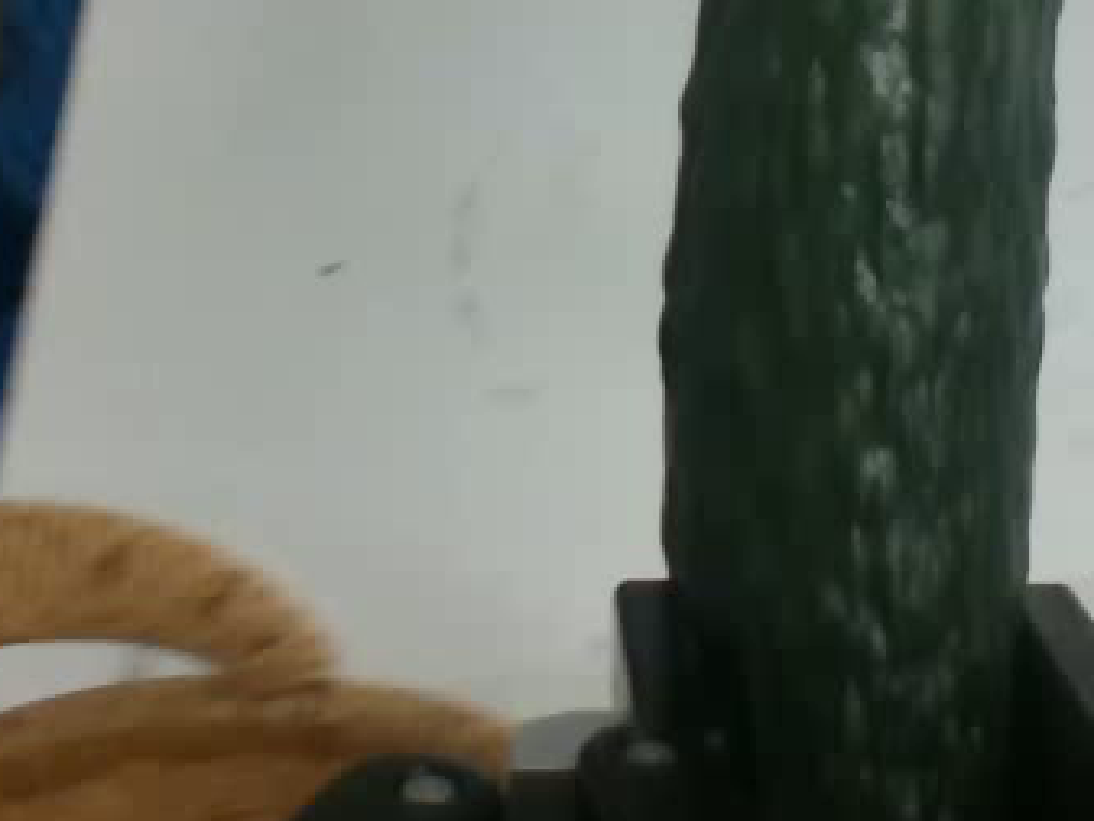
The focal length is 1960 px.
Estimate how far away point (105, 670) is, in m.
0.418
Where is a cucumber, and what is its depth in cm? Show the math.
Location: (858, 254)
Endpoints: (667, 309), (1040, 320)
Size in the image = √((1040 − 667)² + (320 − 309)²) = 373 px
Physical size ≈ 3.1 cm
Distance = focal length × physical size / size in the image = 1960 × 3.1 / 373 = 16.3 cm
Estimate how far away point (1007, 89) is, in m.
0.160
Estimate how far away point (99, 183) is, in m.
0.470
